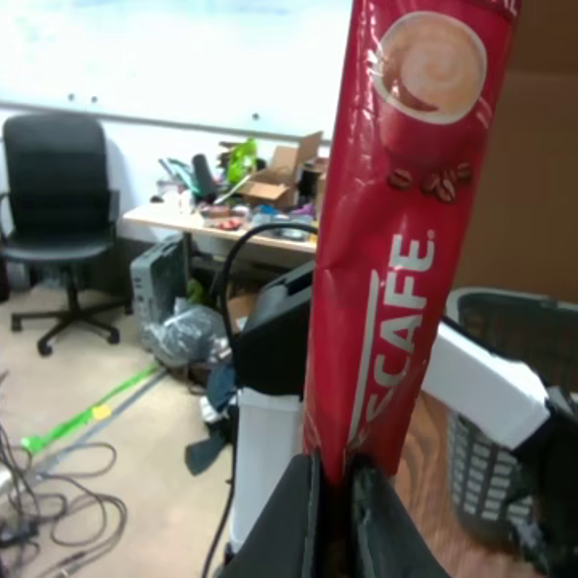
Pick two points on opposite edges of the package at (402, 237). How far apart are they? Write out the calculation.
Actual size ≈ 2.3 cm
Edges: (322, 223), (459, 248)
Size in pixels = √((459 − 322)² + (248 − 223)²) = 139 px
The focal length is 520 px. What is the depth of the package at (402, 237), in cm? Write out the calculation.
Distance from the camera = focal length × actual size ÷ size in pixels = 520 × 2.3 ÷ 139 = 8.6 cm
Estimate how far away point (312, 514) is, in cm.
7.0
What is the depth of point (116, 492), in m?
1.601
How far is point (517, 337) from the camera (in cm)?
93.5
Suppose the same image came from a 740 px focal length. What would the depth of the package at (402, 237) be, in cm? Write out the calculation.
Distance from the camera = focal length × actual size ÷ size in pixels = 740 × 2.3 ÷ 139 = 12.2 cm
